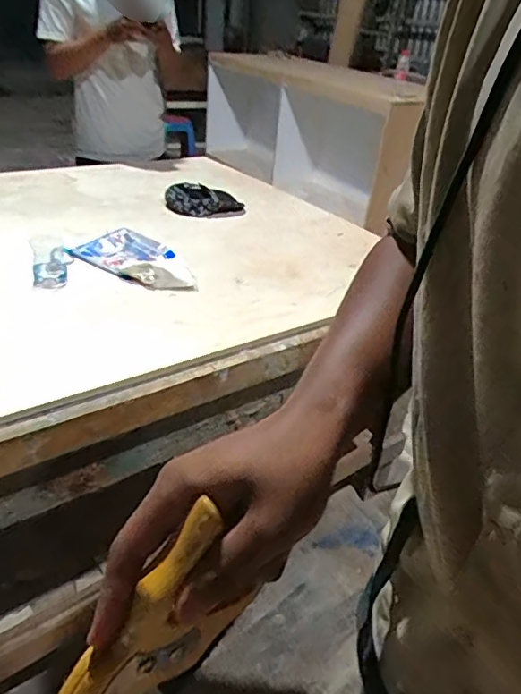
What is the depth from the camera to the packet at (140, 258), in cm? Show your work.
Opposite edges: (89, 240), (196, 287)
True span across the line of sight: about 25.4 cm
Span in pixels = sqrt((196 - 89)^2 + (287 - 240)^2) = 117 px
Focal length: about 520 px
Distance = focal length * true span / span in pixels = 520 * 25.4 / 117 = 112.9 cm
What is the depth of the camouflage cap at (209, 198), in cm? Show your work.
Opposite edges: (164, 197), (244, 205)
True span across the line of sight: about 23.2 cm
Span in pixels = sqrt((244 - 164)^2 + (205 - 197)^2) = 80 px
Distance = focal length * true span / span in pixels = 520 * 23.2 / 80 = 150.8 cm
